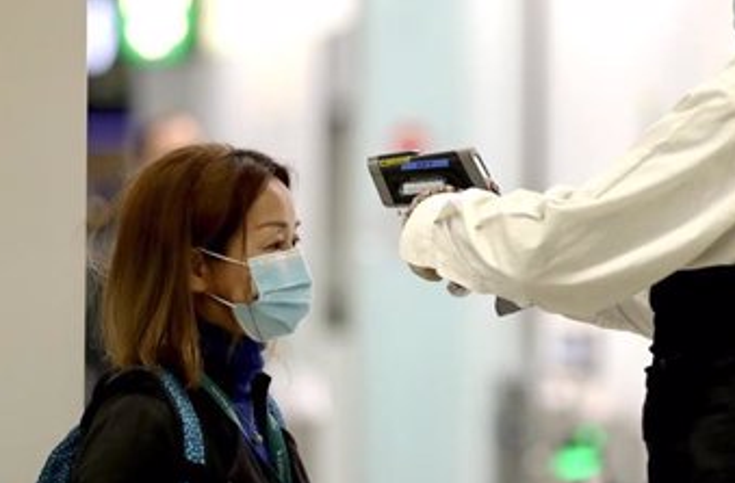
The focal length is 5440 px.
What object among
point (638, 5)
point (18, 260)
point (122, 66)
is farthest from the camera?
point (122, 66)

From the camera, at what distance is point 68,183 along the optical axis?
26.8 feet

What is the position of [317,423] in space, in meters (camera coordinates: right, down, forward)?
(-0.22, 0.80, 23.95)

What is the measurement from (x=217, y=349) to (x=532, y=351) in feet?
55.1

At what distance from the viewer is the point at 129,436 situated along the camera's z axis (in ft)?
21.9

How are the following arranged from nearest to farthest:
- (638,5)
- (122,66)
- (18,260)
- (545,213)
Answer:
(545,213), (18,260), (638,5), (122,66)

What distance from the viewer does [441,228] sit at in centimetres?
687

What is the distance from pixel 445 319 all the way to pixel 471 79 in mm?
1190

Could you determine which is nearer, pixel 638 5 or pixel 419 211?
pixel 419 211

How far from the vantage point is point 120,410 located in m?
6.73

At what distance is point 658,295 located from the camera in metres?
6.77

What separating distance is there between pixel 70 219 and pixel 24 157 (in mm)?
126

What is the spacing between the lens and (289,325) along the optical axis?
724 centimetres

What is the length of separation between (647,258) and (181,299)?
82 centimetres

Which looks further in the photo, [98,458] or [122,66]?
[122,66]

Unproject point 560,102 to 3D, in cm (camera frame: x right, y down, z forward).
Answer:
(84, -60, 2365)

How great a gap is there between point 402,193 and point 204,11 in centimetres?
2044

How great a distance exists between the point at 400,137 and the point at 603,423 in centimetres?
535

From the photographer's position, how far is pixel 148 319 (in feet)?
23.0

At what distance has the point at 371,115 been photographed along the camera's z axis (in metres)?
25.2

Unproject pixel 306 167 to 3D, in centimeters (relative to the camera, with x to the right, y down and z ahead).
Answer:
(-30, -36, 2647)

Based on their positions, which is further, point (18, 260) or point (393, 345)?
point (393, 345)

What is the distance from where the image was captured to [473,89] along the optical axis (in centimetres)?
2509
